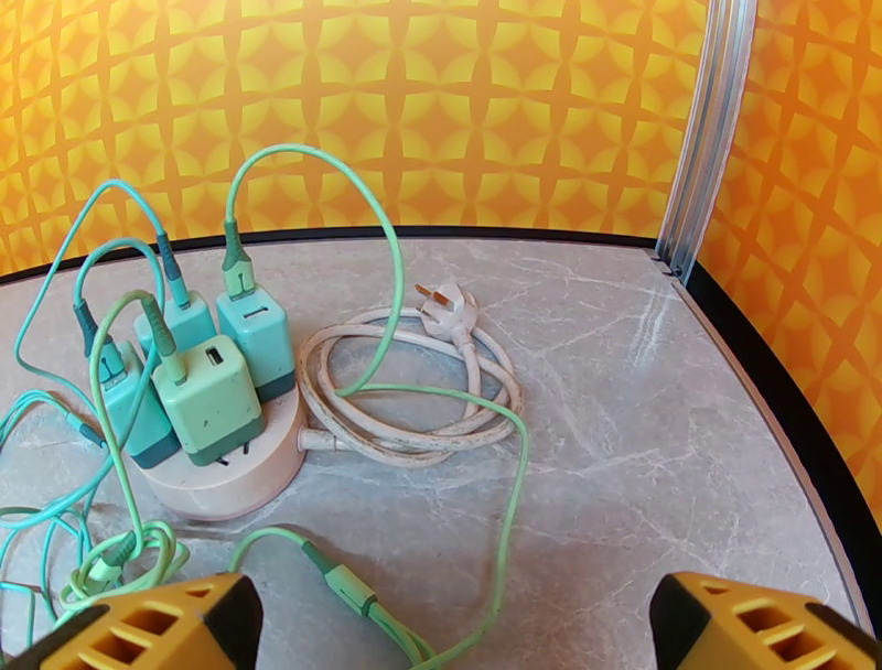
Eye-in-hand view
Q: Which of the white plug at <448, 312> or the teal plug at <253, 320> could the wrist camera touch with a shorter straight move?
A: The teal plug
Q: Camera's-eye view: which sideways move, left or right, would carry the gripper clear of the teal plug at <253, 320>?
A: Right
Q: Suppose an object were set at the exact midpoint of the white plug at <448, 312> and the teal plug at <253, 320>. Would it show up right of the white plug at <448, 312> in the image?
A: No
